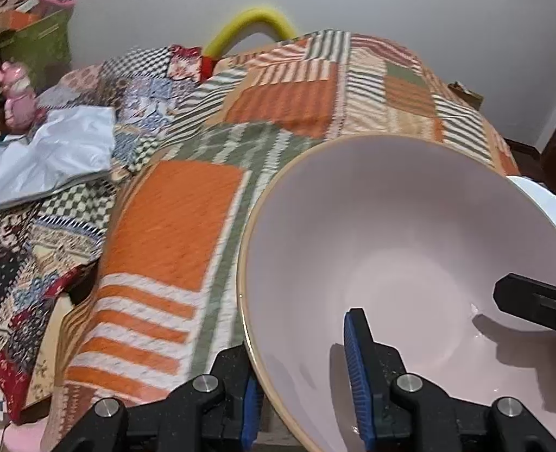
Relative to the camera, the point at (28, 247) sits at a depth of 474 millimetres.
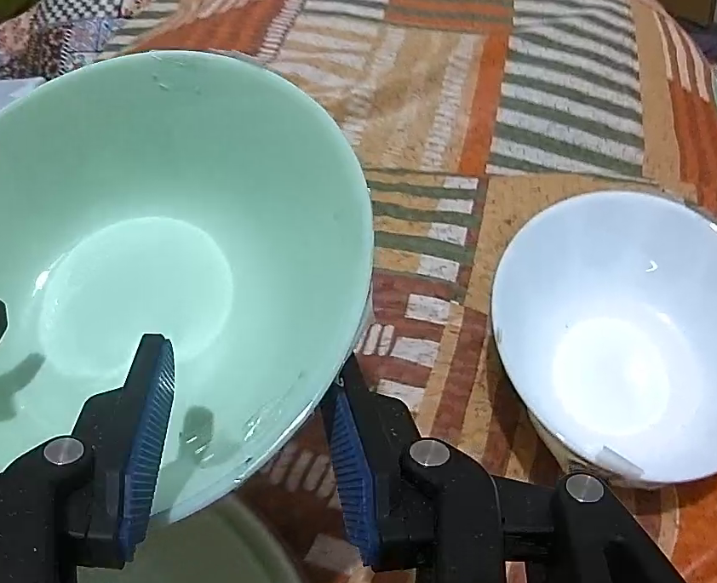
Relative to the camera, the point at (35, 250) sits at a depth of 149 millimetres.
